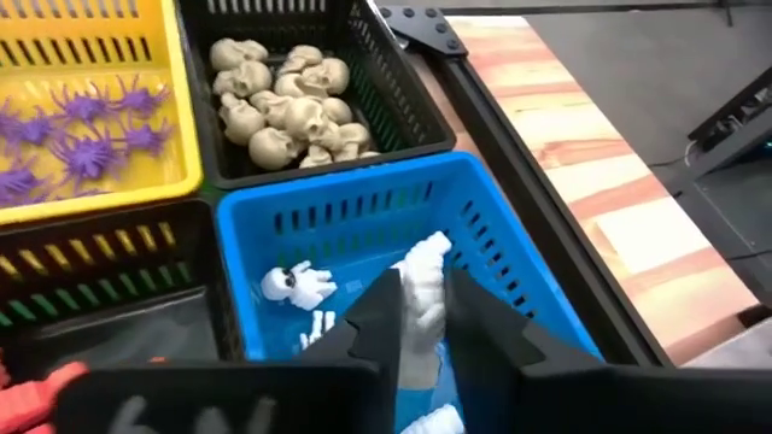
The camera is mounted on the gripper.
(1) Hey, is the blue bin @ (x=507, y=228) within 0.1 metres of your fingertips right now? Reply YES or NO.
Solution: YES
